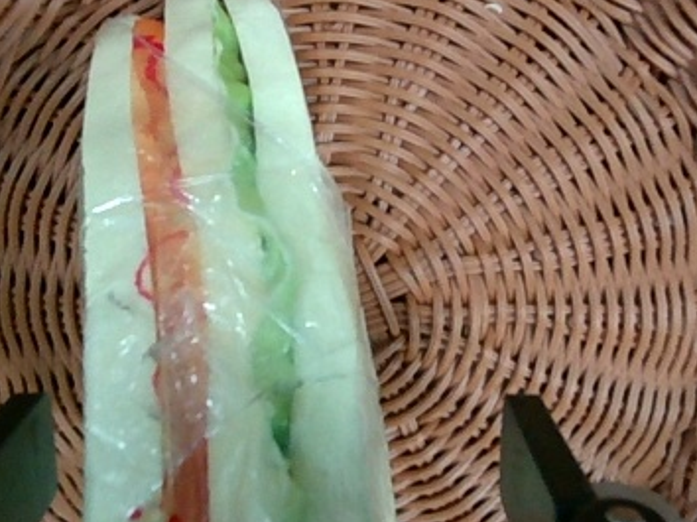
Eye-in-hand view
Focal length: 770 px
Question: Looking down the gripper's axis, how far ahead of the tips is the basket at pixel [593, 77]?
Answer: 53 millimetres

Question: Sideways, where's the basket at pixel [593, 77] compared to the fingertips?
Answer: Right: 81 millimetres

Question: how far left or right do the fingers have to go to be in line with the sandwich at pixel [227, 331]
Answer: Left: 7 millimetres

